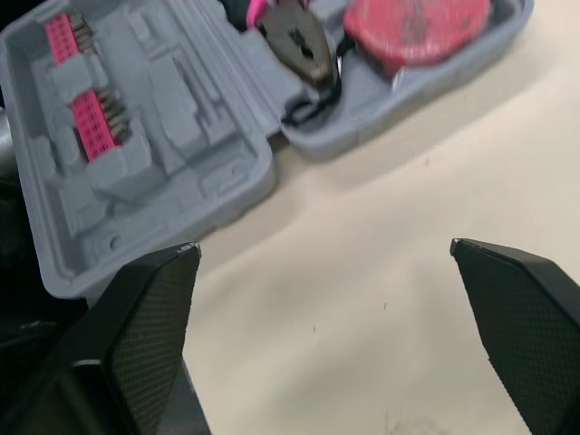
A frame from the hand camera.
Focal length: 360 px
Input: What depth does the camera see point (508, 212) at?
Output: 5.6 inches.
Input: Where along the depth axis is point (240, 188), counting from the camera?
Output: It's 5.8 inches away.
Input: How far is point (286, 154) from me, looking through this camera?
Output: 6.9 inches, roughly.
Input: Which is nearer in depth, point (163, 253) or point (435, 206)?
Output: Pretty sure it's point (163, 253).
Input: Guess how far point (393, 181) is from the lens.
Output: Somewhere near 6.1 inches.
